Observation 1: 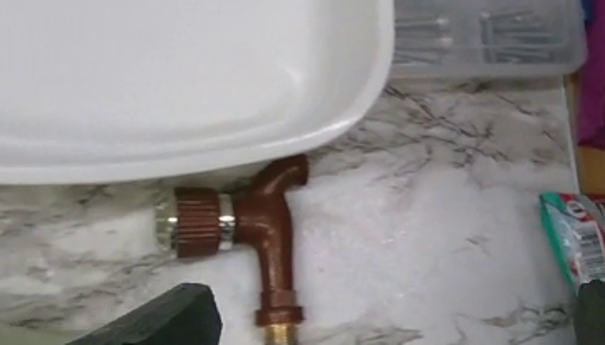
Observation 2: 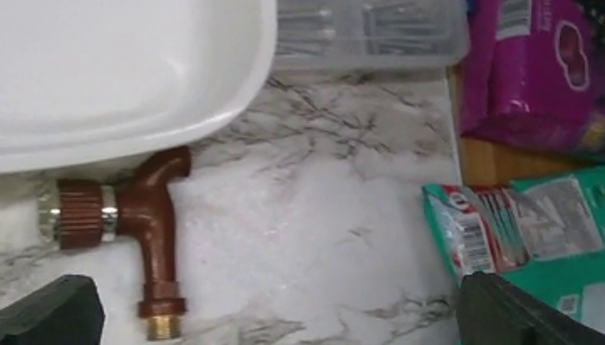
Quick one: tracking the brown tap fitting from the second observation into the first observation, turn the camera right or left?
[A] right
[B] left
[A]
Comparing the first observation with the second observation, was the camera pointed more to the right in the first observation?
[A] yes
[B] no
[B]
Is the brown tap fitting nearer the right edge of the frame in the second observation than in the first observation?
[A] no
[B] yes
[A]
